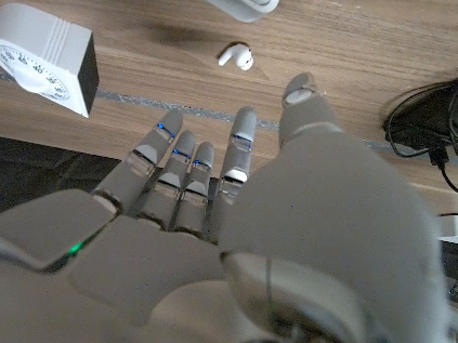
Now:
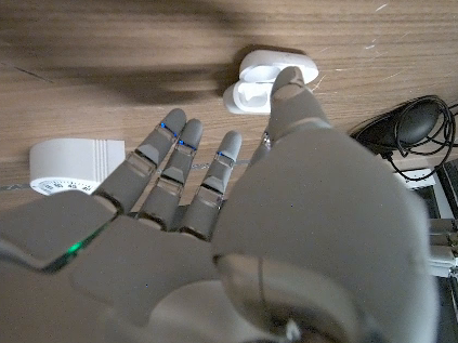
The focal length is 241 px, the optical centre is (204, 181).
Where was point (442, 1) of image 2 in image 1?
out of view
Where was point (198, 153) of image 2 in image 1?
[187, 84]
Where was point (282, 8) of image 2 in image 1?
out of view
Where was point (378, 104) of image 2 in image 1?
[432, 57]
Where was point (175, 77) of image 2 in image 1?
out of view
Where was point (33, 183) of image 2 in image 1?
out of view
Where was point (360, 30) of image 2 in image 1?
out of view
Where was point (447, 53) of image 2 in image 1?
out of view
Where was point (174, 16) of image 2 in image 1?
out of view
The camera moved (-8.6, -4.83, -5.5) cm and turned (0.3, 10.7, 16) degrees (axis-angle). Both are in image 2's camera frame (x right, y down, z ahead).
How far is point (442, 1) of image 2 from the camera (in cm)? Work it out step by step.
In image 1: out of view, so can't triangulate
Depth: about 15.1 cm
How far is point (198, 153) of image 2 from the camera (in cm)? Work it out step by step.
In image 1: (187, 84)
Lens distortion: small, but non-square pixels can throw off triangulation
Depth: about 31.1 cm
